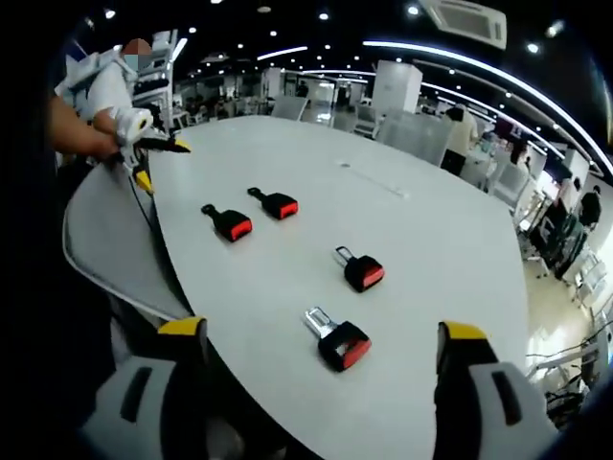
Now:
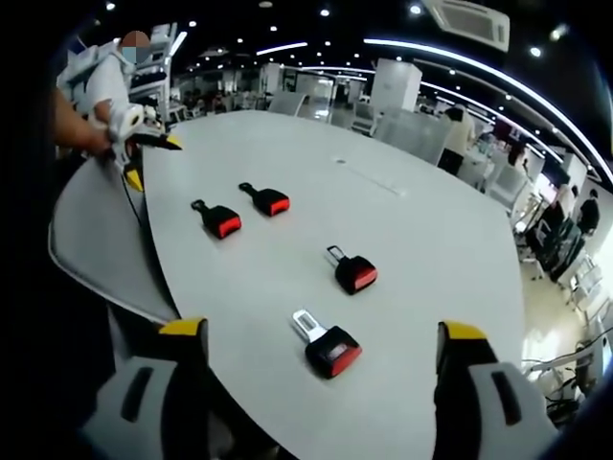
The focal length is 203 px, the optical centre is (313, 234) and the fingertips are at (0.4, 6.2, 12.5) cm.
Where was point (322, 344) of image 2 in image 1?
[333, 339]
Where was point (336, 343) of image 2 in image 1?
[347, 337]
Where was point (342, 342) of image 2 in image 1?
[353, 336]
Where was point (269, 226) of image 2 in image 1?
[279, 229]
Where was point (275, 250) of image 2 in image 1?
[286, 252]
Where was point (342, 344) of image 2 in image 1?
[353, 338]
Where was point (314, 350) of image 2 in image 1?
[326, 345]
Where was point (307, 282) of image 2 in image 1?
[317, 282]
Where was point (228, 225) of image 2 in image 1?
[239, 229]
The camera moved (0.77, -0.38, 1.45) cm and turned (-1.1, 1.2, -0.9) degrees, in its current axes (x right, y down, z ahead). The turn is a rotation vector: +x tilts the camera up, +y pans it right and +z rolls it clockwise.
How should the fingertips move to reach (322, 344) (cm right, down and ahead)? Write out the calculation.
In image 1: (333, 339)
Lens distortion: too large to triangulate
Depth ≈ 19.4 cm
Right of the camera ≈ 1.0 cm
Down from the camera ≈ 11.8 cm
Offset = (right, down, depth) - fingertips = (1.0, 11.8, 19.4) - (0.4, 6.2, 12.5) = (0.6, 5.6, 6.9) cm
Is that point where the fingertips would close? no
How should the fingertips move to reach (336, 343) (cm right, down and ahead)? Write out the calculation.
In image 1: (347, 337)
Lens distortion: large, but it has little effect on this depth
With the camera's turn undone = (347, 337) rotated by (1.1, -1.2, 0.9) degrees = (341, 332)
Disparity in y = 332 - 343 = -11 px
Pixels from centre = 332 - 234 = 98 px
Depth = (focal length × move down - pixels from centre × move ahead) / disparity = (203 × (-0.38) - 98 × 1.45) / (-11) = (-77.14 - 142.1) / (-11) = -219.24 / (-11) = 19.9 cm
Right of the camera ≈ 2.6 cm
Down from the camera ≈ 12.1 cm
Offset = (right, down, depth) - fingertips = (2.6, 12.1, 19.9) - (0.4, 6.2, 12.5) = (2.2, 5.9, 7.4) cm
Is that point where the fingertips would close? no
